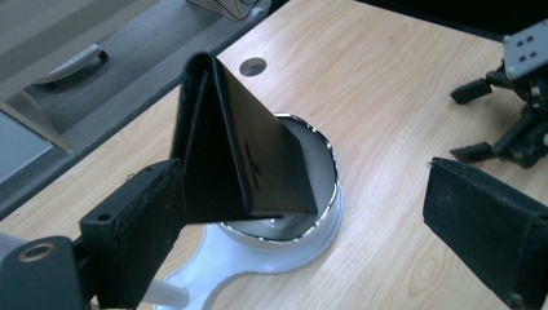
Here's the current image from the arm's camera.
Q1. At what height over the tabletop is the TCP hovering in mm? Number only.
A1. 219

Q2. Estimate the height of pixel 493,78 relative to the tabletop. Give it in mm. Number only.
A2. 43

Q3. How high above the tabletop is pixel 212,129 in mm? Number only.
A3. 195

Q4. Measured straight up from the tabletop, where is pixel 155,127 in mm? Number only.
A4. 0

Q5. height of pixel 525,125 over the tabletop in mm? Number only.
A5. 59

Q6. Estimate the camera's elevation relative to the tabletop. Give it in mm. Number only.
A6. 319

